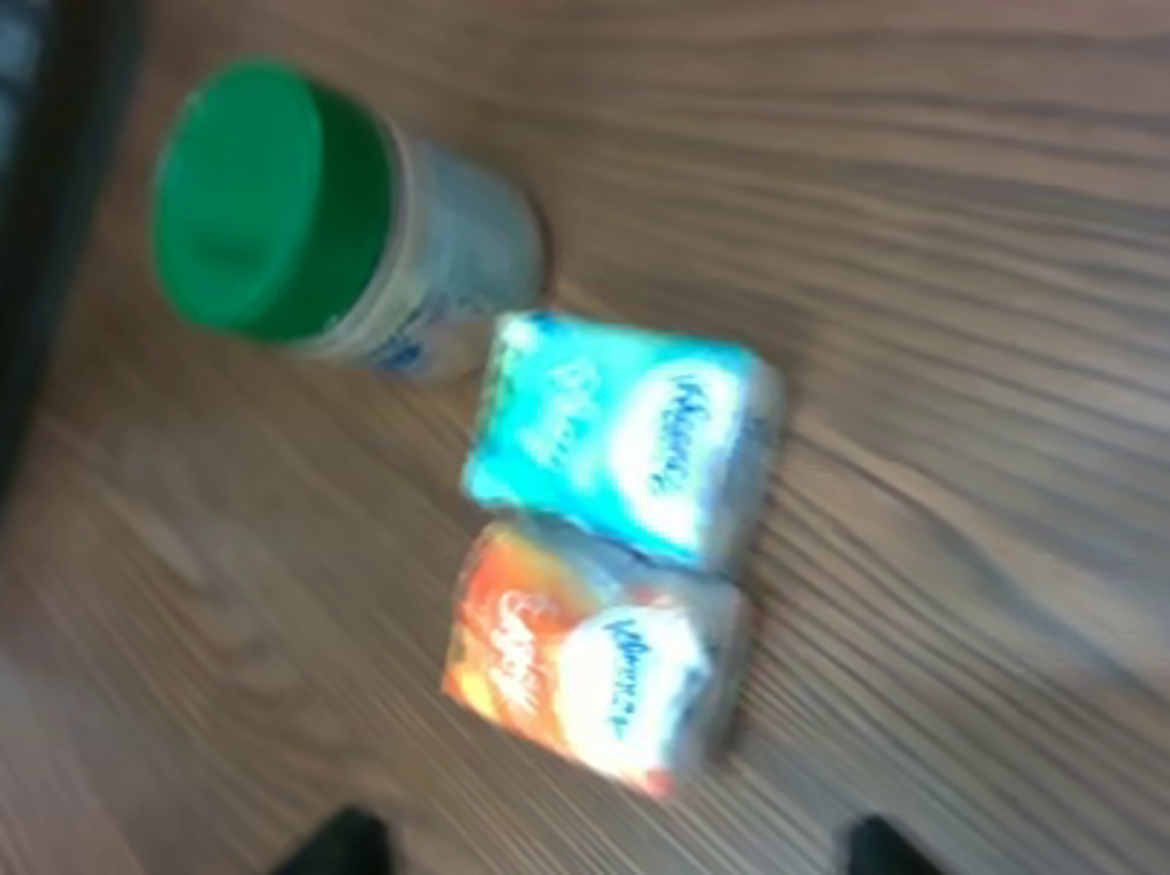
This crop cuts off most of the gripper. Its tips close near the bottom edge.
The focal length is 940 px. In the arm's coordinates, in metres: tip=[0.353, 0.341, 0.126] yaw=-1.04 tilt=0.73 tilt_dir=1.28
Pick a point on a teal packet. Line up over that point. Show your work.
Teal packet: pixel (631, 417)
Going straight down, the gripper lands at: (950, 716)
Gap right in the picture ≈ -0.063 m
Gap up in the picture ≈ 0.067 m
Picture right, in the arm's axes = (cos(yaw), sin(yaw)) = (cos(-1.04), sin(-1.04)) = (0.506, -0.862)
Picture up, in the arm's axes = (-sin(yaw), cos(yaw)) = (0.862, 0.506)
Move = gap right · picture right + gap up · picture up = -0.063 · (0.506, -0.862) + 0.067 · (0.862, 0.506) = (0.026, 0.088) m
Goal = tip + move = (0.353, 0.341) + (0.026, 0.088) = (0.379, 0.429) m
Distance to move = √(0.026² + 0.088²) = 0.092 m
Lined up already (within 0.02 m)? 0.092 ≥ 0.02, so no
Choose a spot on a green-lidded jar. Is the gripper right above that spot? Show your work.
Green-lidded jar: pixel (348, 246)
Going straight down, the gripper lands at: (950, 716)
Gap right in the picture ≈ -0.117 m
Gap up in the picture ≈ 0.106 m
Picture right, in the arm's axes = (cos(yaw), sin(yaw)) = (cos(-1.04), sin(-1.04)) = (0.506, -0.862)
Picture up, in the arm's axes = (-sin(yaw), cos(yaw)) = (0.862, 0.506)
Move = gap right · picture right + gap up · picture up = -0.117 · (0.506, -0.862) + 0.106 · (0.862, 0.506) = (0.032, 0.154) m
Goal = tip + move = (0.353, 0.341) + (0.032, 0.154) = (0.385, 0.495) m
Distance to move = √(0.032² + 0.154²) = 0.157 m
Lined up (within 0.02 m)? 0.157 ≥ 0.02, so no
